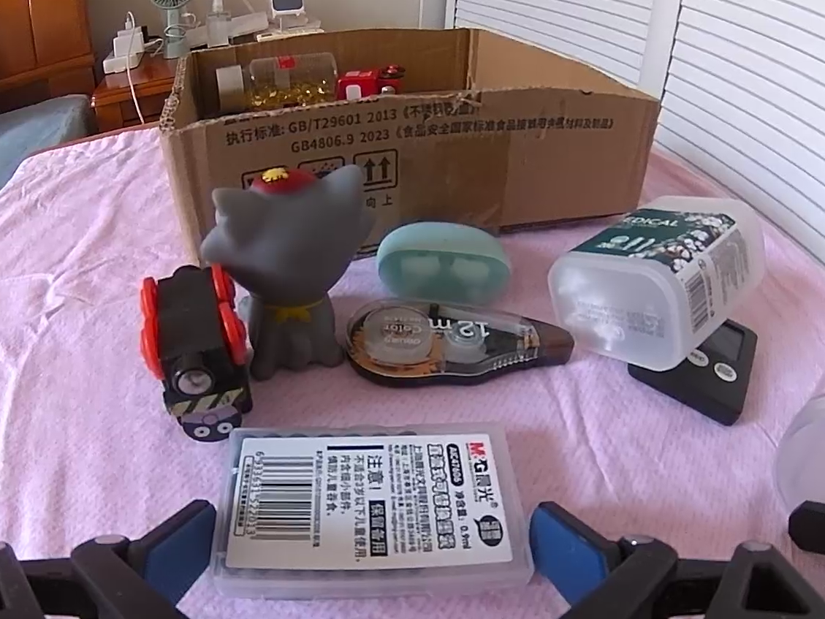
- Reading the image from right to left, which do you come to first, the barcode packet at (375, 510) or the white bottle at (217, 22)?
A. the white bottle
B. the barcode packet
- B
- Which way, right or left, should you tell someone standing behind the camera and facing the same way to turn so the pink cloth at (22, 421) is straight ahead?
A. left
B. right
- A
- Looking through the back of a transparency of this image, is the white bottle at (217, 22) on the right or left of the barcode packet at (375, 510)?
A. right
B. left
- A
